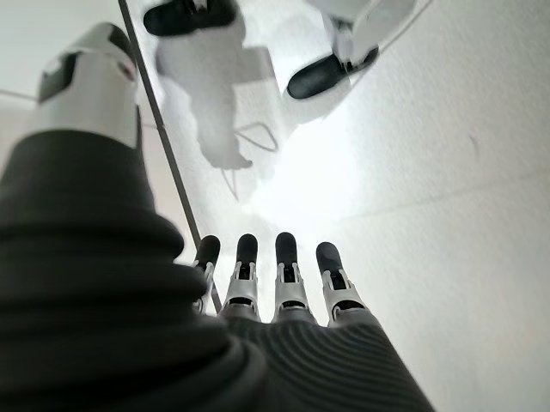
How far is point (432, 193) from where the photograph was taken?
432 mm

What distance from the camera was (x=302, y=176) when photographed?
18.37 inches

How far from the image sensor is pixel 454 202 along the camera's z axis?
1.406ft

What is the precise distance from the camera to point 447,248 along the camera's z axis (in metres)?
0.442

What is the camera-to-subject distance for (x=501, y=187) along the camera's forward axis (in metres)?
0.415

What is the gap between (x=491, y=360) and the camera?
0.458 meters

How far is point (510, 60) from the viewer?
0.385 m

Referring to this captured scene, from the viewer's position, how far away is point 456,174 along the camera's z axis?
422 millimetres

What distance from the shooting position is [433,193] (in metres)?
0.432
